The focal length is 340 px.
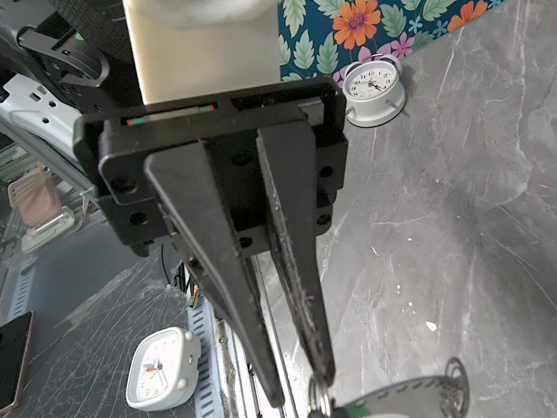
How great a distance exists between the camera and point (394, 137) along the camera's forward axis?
0.583m

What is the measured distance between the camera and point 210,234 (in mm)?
109

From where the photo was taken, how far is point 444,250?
1.418 ft

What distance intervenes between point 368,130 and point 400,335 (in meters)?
0.361

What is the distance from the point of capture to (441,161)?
1.684 ft

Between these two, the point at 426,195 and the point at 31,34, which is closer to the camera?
the point at 31,34

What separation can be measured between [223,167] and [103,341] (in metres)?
0.565

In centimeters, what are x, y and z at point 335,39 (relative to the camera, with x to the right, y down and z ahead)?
(12.6, -33.0, 72.6)

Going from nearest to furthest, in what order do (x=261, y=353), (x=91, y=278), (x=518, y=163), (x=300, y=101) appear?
(x=261, y=353), (x=300, y=101), (x=518, y=163), (x=91, y=278)

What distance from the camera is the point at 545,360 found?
31.7 centimetres

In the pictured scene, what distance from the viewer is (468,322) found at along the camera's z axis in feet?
1.214

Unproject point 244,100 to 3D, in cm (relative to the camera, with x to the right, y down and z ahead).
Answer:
(-1.1, -3.9, 13.8)

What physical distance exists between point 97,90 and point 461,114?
534 millimetres

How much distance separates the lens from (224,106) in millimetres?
134

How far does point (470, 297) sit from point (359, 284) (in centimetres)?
14.1

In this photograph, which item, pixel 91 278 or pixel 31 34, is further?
pixel 91 278

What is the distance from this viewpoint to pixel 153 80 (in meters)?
0.126

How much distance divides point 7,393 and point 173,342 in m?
0.336

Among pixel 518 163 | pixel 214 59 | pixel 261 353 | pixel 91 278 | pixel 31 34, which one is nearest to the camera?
pixel 261 353

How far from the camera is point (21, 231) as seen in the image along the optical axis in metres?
0.892

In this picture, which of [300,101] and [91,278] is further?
[91,278]

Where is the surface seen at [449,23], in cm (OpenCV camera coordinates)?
(39.2, -39.3, 75.2)

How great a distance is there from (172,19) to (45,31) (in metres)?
0.212
